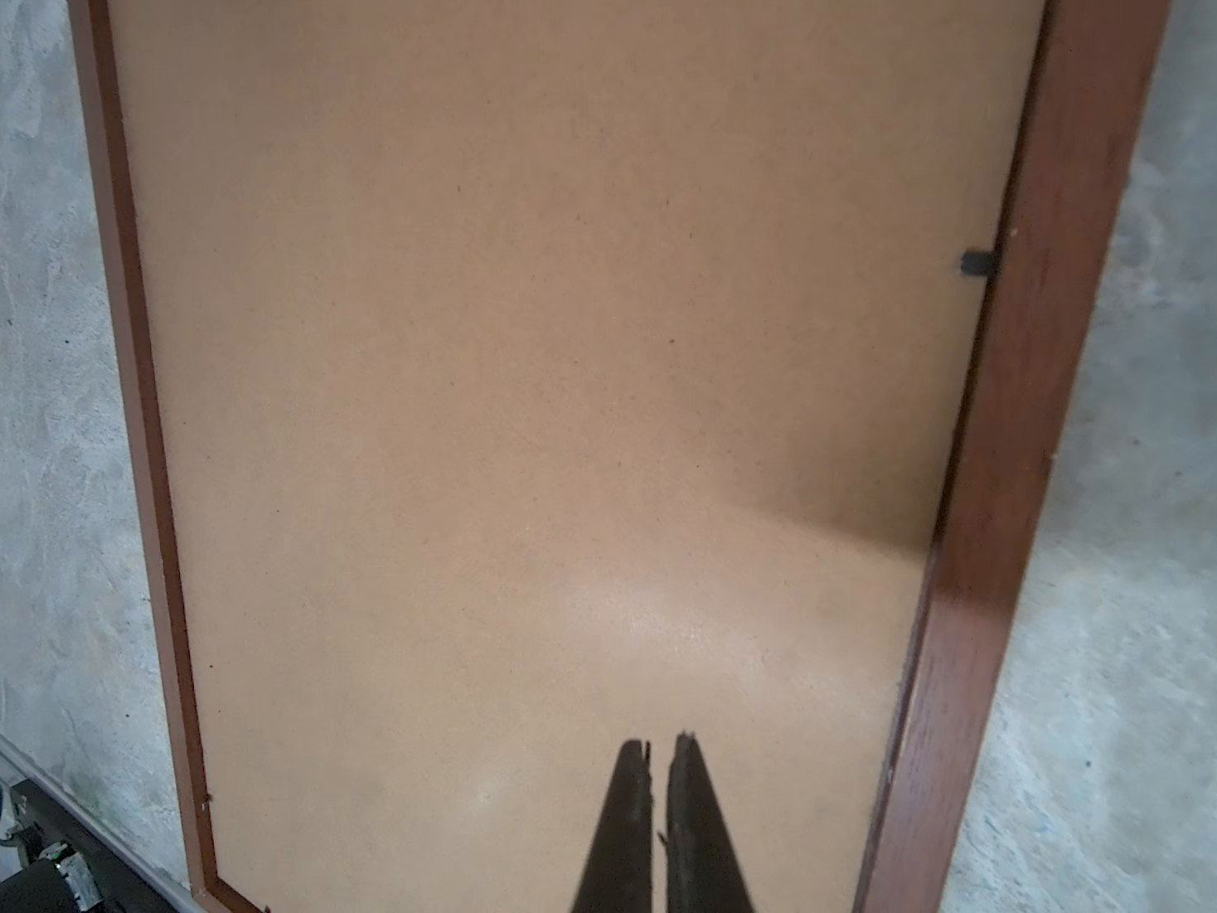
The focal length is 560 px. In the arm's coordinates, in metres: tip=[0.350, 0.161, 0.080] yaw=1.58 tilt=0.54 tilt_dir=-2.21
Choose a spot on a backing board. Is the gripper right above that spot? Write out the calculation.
Backing board: at (545, 306)
Spot straight below the gripper: (763, 616)
Offset right in the image ≈ -0.065 m
Offset up in the image ≈ 0.079 m
Image right, in the arm's axes = (cos(yaw), sin(yaw)) = (cos(1.58), sin(1.58)) = (-0.009, 1.000)
Image up, in the arm's axes = (-sin(yaw), cos(yaw)) = (-1.000, -0.009)
Move = offset right · image right + offset up · image up = -0.065 · (-0.009, 1.000) + 0.079 · (-1.000, -0.009) = (-0.078, -0.066) m
Target = tip + move = (0.350, 0.161) + (-0.078, -0.066) = (0.272, 0.095) m
Distance to move = √((-0.078)² + (-0.066)²) = 0.102 m
Lined up (within 0.02 m)? 0.102 ≥ 0.02, so no
